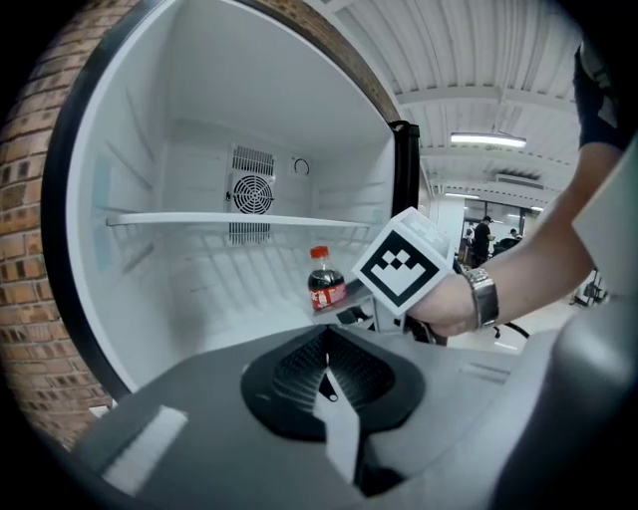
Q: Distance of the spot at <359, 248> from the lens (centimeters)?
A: 32.1 centimeters
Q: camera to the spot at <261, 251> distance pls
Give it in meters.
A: 0.315 meters
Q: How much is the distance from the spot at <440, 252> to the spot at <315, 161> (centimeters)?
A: 36.5 centimeters
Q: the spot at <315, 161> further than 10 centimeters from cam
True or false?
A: true
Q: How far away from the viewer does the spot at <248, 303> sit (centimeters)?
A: 30.8 centimeters
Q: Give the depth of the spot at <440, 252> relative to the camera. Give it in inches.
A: 4.3 inches
